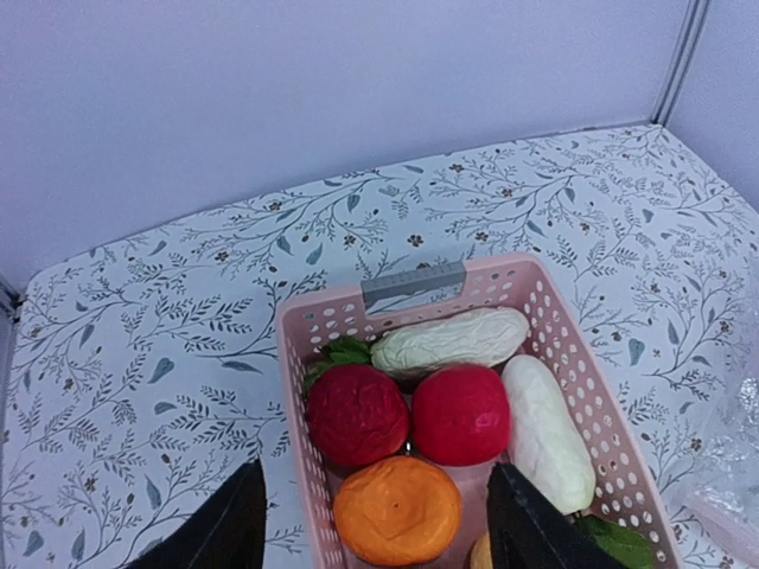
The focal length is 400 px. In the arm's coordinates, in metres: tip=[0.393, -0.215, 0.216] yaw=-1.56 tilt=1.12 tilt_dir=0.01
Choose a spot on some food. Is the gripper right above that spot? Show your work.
Food: at (399, 509)
Where the gripper would land: (378, 523)
Error right in the image: about 0.012 m
Error up in the image: about 0.010 m
Image right, in the arm's axes = (cos(yaw), sin(yaw)) = (cos(-1.56), sin(-1.56)) = (0.011, -1.000)
Image up, in the arm's axes = (-sin(yaw), cos(yaw)) = (1.000, 0.011)
Move = error right * image right + error up * image up = 0.012 * (0.011, -1.000) + 0.010 * (1.000, 0.011) = (0.010, -0.012) m
Target = tip + move = (0.393, -0.215) + (0.010, -0.012) = (0.403, -0.227) m
Distance to move = sqrt(0.010^2 + (-0.012)^2) = 0.016 m
Lined up (within 0.02 m)? 0.016 < 0.02, so yes
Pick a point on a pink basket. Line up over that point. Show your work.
Pink basket: at (515, 281)
Where the gripper would land: (378, 523)
Error right in the image: about 0.112 m
Error up in the image: about 0.179 m
Image right, in the arm's axes = (cos(yaw), sin(yaw)) = (cos(-1.56), sin(-1.56)) = (0.011, -1.000)
Image up, in the arm's axes = (-sin(yaw), cos(yaw)) = (1.000, 0.011)
Move = error right * image right + error up * image up = 0.112 * (0.011, -1.000) + 0.179 * (1.000, 0.011) = (0.180, -0.110) m
Target = tip + move = (0.393, -0.215) + (0.180, -0.110) = (0.573, -0.325) m
Distance to move = sqrt(0.180^2 + (-0.110)^2) = 0.211 m
Lined up before moving (within 0.02 m)? 0.211 >= 0.02, so no
